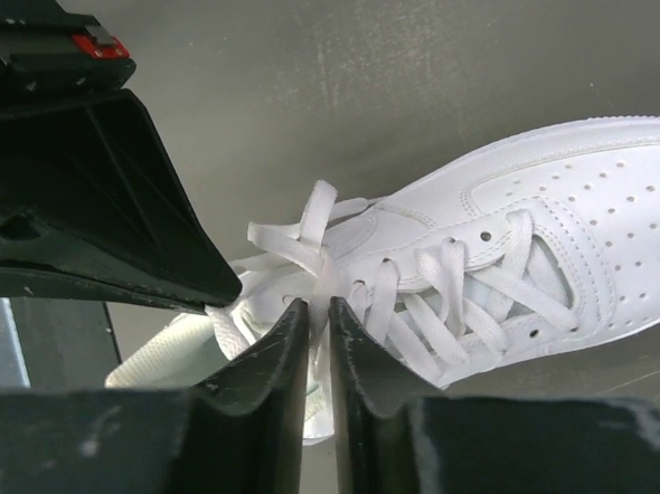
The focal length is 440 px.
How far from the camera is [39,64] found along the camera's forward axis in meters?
0.104

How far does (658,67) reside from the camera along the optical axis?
19.7cm

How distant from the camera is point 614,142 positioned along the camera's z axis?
0.169m

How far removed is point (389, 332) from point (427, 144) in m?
0.125

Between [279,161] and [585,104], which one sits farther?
[279,161]

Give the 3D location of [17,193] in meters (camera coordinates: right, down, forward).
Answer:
(-0.071, -0.012, 0.098)

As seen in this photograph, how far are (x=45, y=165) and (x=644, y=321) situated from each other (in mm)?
207

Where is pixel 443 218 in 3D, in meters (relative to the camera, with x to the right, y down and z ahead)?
(0.046, -0.012, 0.179)

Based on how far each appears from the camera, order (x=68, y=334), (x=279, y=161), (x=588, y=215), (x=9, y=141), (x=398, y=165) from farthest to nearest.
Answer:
(x=68, y=334) > (x=279, y=161) > (x=398, y=165) > (x=588, y=215) > (x=9, y=141)

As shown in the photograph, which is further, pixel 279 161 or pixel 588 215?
pixel 279 161

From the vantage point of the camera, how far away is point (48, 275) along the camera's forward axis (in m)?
0.117

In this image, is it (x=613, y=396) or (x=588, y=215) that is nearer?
(x=588, y=215)

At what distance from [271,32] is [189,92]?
0.240 feet

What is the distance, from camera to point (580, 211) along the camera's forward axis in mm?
161

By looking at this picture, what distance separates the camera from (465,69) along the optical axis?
0.231 m

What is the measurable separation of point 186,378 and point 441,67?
21.5 centimetres

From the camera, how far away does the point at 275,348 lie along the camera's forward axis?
9.9 centimetres

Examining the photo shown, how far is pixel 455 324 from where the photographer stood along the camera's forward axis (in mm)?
157

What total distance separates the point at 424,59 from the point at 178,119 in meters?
0.176

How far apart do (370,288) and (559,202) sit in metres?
0.078

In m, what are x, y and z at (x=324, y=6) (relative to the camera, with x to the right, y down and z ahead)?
(-0.003, -0.144, 0.260)

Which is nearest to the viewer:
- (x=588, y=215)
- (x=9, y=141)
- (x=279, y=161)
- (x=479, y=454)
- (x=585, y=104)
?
(x=479, y=454)

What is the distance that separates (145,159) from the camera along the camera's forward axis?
0.487 ft
